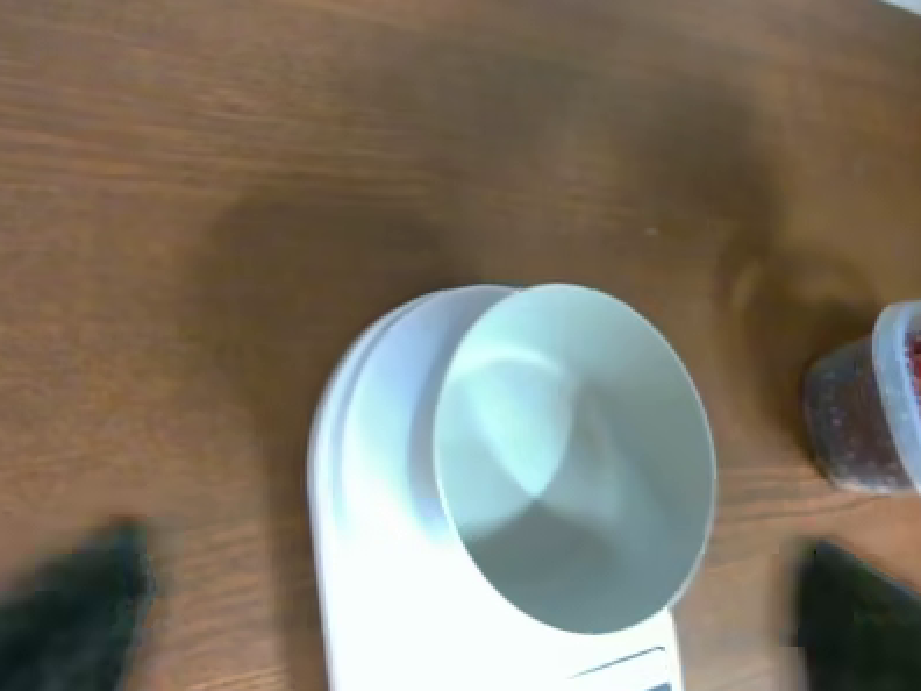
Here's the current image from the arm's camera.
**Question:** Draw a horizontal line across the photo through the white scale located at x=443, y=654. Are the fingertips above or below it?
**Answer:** The fingertips appear above the white scale located at x=443, y=654 in the photo.

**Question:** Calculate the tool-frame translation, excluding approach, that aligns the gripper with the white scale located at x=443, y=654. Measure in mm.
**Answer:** Go 14 millimetres to the left and 162 millimetres down.

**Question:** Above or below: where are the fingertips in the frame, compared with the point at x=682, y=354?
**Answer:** The fingertips appear below the point at x=682, y=354 in the frame.

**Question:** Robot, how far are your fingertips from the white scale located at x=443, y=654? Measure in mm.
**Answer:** Close to 201 millimetres.

